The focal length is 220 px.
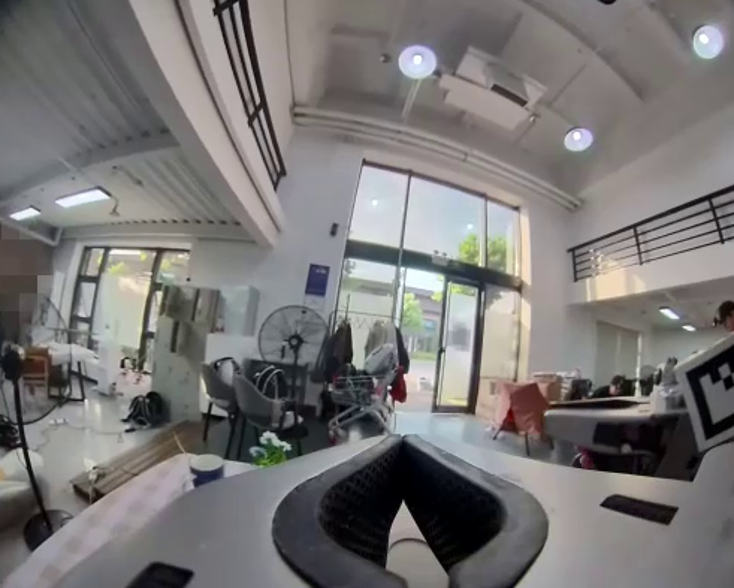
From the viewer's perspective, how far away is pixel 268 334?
8.193 ft

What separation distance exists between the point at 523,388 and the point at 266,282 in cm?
371.3

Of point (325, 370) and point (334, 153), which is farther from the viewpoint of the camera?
point (334, 153)

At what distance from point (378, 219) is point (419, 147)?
5.326 ft

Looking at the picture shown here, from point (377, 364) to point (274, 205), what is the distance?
7.996 feet

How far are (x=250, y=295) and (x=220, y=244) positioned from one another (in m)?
1.155

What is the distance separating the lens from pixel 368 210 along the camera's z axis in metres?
3.988

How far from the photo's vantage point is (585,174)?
352.0cm

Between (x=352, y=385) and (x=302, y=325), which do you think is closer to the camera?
(x=352, y=385)

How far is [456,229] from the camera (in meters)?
4.168

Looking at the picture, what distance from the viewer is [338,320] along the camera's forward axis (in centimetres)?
348.0

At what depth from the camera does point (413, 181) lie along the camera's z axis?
4.265 meters

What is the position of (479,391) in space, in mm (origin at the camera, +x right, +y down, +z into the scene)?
(2013, 1743, 3528)

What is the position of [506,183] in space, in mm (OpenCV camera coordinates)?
(2897, -2485, 4157)

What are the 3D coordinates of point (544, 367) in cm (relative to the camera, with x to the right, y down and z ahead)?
(345.0, 136.6, 345.0)

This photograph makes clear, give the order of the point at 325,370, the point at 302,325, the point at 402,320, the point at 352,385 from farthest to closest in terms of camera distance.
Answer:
the point at 402,320, the point at 325,370, the point at 302,325, the point at 352,385

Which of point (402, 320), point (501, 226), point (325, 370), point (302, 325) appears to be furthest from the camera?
point (501, 226)

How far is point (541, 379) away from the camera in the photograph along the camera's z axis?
2.515m

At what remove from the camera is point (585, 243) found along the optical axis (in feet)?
11.567

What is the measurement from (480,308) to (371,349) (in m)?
2.247

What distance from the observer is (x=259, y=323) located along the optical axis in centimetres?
318.7

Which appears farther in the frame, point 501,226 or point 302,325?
point 501,226

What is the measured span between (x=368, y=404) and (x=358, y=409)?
0.330 meters
